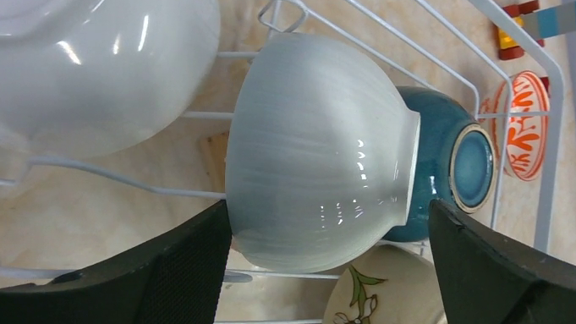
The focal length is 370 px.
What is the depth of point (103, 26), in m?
0.10
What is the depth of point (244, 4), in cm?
24.0
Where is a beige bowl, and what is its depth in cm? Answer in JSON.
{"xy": [388, 323], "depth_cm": 22.1}
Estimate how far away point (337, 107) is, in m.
0.13
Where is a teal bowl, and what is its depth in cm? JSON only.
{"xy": [458, 162], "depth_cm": 23.5}
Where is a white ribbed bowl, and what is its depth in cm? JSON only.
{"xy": [321, 179], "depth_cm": 12.6}
